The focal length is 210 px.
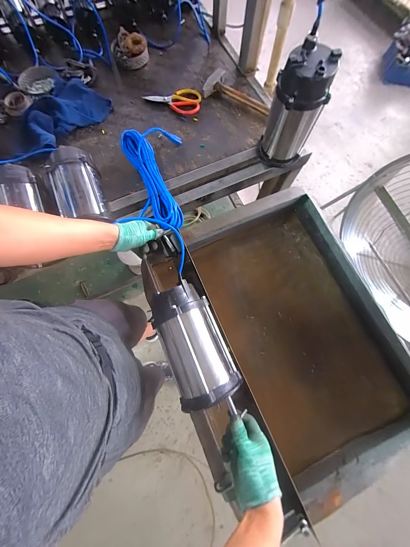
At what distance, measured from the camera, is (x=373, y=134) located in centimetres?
159.7

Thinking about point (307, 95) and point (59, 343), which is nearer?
point (59, 343)

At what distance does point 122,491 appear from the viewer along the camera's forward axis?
1086mm

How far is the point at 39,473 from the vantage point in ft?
0.702

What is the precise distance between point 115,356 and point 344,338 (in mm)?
726

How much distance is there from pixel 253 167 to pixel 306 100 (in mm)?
213

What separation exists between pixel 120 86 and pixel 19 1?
15.60 inches

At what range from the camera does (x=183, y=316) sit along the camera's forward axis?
449mm

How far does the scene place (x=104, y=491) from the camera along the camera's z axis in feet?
3.555

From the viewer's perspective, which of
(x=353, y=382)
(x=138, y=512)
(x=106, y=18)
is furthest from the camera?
(x=138, y=512)

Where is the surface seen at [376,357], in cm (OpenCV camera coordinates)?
(55.1, 27.0, 67.5)

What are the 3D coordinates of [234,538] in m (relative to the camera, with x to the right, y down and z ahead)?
(0.043, 0.390, 0.310)

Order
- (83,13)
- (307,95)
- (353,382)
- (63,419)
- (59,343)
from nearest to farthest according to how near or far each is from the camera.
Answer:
(63,419)
(59,343)
(307,95)
(353,382)
(83,13)

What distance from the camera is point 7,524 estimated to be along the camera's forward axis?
0.155 meters

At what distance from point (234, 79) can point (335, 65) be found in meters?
0.461

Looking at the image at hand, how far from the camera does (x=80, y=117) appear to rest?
715 mm

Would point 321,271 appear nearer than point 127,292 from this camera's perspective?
Yes

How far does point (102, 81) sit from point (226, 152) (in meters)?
0.588

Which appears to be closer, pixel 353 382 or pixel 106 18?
pixel 353 382

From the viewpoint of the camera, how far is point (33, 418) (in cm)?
22.2

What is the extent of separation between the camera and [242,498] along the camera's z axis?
35.4 cm

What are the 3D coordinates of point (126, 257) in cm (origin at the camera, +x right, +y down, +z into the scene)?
(-43.8, -8.8, 118.1)

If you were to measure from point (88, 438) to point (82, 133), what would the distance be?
86.6cm
